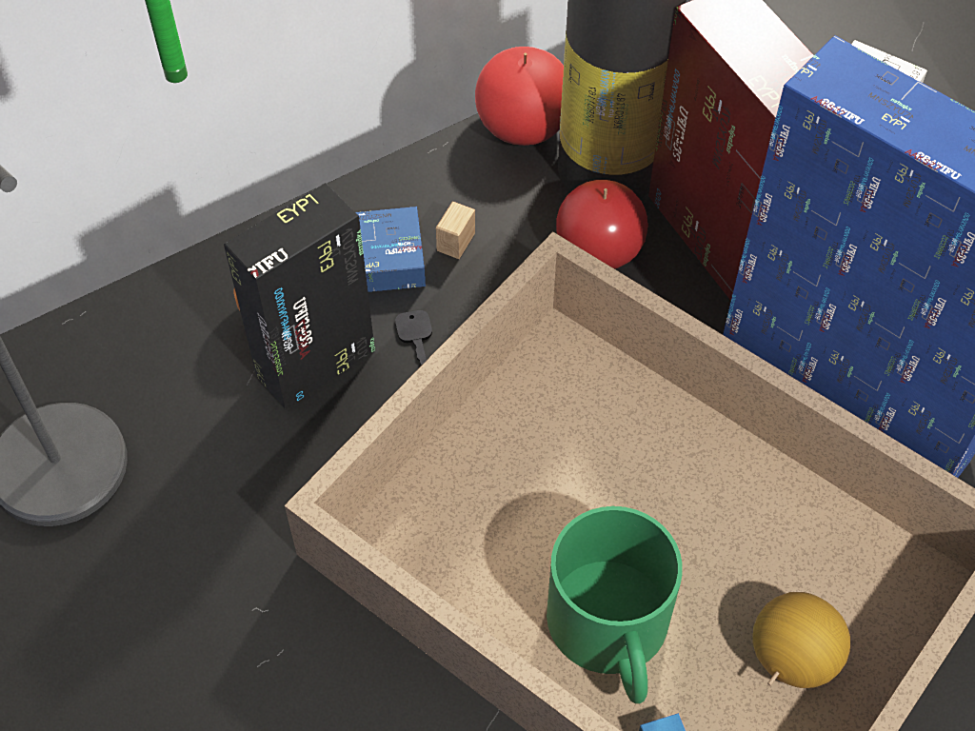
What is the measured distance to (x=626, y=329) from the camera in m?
1.09

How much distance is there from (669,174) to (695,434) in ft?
0.72

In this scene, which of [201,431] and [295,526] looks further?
[201,431]

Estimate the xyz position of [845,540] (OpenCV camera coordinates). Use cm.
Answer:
(25.7, 12.5, 102.2)

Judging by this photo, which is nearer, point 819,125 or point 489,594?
point 819,125

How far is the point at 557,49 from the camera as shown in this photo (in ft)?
5.03

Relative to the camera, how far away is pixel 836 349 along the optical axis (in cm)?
98.7

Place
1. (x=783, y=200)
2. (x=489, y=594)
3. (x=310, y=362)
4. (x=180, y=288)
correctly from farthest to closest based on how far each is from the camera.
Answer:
(x=180, y=288)
(x=310, y=362)
(x=489, y=594)
(x=783, y=200)

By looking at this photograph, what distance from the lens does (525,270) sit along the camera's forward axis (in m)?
1.07

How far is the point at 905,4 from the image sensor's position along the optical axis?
1.33 meters

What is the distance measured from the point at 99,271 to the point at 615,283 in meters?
0.58

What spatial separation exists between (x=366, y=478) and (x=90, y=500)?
0.20 m

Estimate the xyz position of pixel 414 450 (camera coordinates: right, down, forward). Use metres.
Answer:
(-0.054, 0.063, 1.058)

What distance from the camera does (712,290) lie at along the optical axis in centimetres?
114.8

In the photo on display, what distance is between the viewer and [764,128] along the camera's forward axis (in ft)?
3.23

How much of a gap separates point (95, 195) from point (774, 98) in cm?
65.3

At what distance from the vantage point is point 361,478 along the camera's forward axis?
39.48 inches
